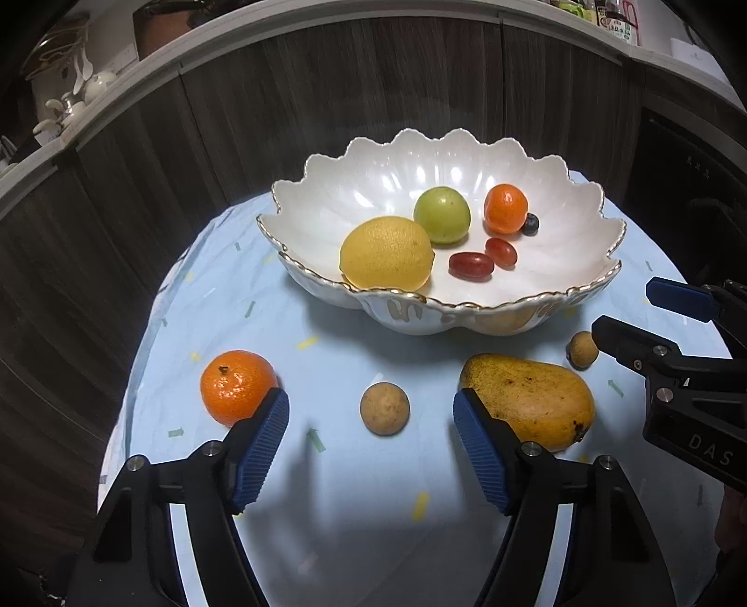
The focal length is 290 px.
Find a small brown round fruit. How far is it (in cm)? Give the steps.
Pixel: (384, 407)
Opposite edges: (359, 409), (410, 409)
Size in pixels = 410 - 359 = 51 px
Physical size ≈ 2.5 cm
Distance from the camera = focal length × physical size / size in pixels = 290 × 2.5 / 51 = 14.2 cm
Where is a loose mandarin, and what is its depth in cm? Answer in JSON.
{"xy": [235, 384], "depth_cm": 13.6}
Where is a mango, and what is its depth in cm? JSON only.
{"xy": [532, 398], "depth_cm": 11.2}
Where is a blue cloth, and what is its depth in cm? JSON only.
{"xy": [326, 490], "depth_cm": 12.6}
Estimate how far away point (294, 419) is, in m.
0.155
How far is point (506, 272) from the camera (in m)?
0.202
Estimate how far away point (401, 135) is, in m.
0.286
